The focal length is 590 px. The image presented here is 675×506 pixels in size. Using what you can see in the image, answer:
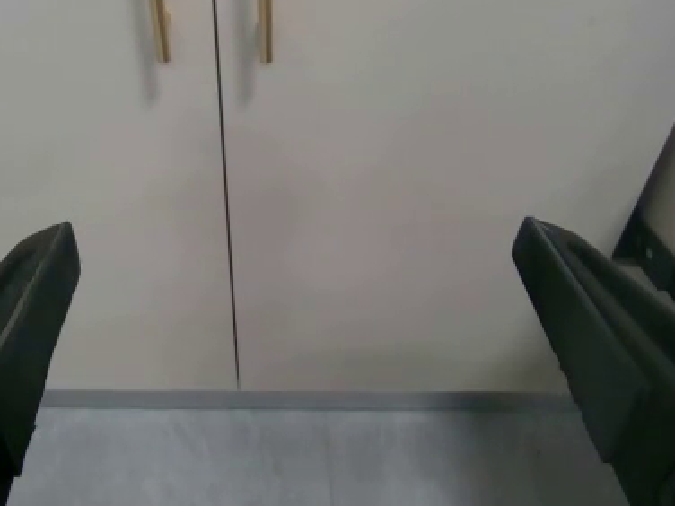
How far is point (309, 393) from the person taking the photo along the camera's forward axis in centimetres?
90.3

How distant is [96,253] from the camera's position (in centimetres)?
61.7

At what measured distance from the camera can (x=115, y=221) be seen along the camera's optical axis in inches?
23.36

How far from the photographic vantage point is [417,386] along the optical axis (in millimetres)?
820

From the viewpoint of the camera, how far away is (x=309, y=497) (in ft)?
2.696

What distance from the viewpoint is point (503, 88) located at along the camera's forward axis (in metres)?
0.551

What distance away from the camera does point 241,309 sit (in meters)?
0.701

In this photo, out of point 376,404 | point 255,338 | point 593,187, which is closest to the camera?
point 593,187

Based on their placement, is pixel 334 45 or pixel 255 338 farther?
pixel 255 338

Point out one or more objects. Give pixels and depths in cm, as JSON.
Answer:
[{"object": "cabinet doors", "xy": [221, 151], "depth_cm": 55.9}]

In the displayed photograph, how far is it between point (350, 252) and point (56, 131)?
325 millimetres

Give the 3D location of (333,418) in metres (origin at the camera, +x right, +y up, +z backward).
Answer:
(-0.009, -0.256, -0.911)

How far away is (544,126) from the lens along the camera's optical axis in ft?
1.905

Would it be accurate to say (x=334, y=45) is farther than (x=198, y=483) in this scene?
No

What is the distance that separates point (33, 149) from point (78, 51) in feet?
0.371

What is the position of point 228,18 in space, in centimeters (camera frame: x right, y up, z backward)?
(-9.0, 19.2, -48.1)

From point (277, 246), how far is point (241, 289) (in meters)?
0.078

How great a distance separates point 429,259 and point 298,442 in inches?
14.97
